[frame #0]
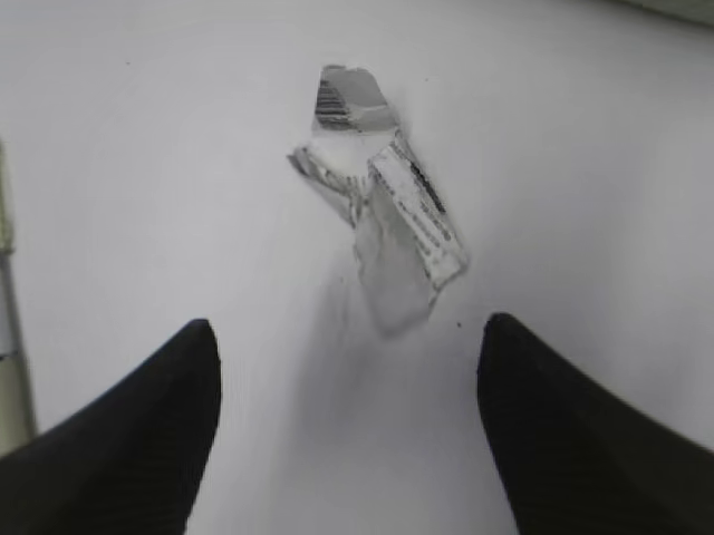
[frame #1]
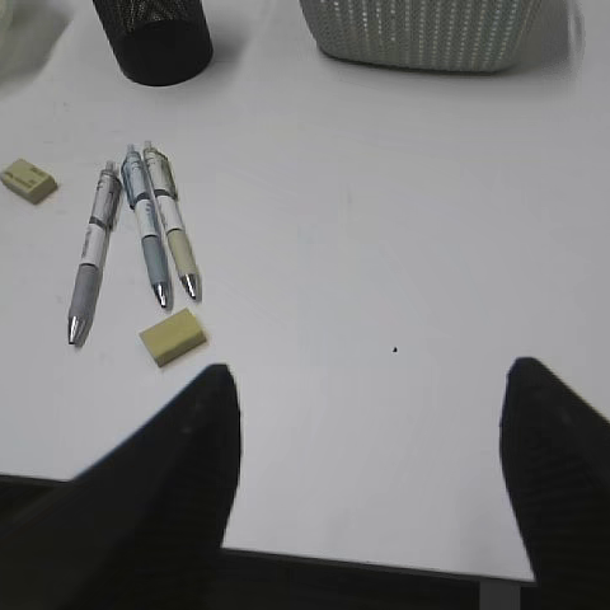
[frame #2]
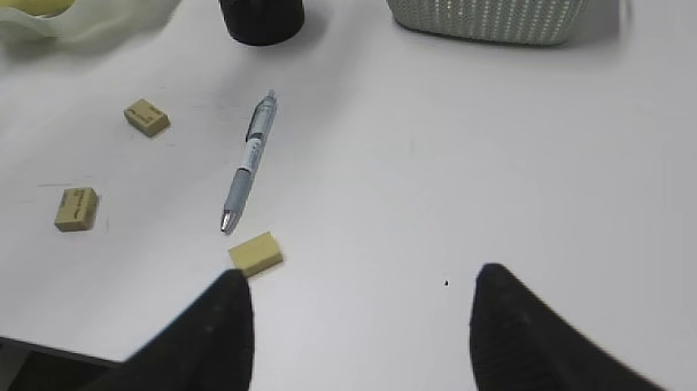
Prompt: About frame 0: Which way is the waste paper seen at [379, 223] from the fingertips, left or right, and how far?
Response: Right 0.4in.

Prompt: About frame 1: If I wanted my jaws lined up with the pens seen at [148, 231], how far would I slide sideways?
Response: Left 5.4in.

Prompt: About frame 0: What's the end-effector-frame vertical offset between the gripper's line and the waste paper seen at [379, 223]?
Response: Up 0.3in.

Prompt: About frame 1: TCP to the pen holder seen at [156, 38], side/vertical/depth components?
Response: Left 5.8in, up 1.8in and forward 15.2in.

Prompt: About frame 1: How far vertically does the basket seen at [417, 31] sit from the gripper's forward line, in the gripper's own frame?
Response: Up 2.0in.

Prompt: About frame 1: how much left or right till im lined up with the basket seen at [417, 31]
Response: Right 1.5in.

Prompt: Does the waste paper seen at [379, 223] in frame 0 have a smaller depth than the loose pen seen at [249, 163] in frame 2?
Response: Yep.

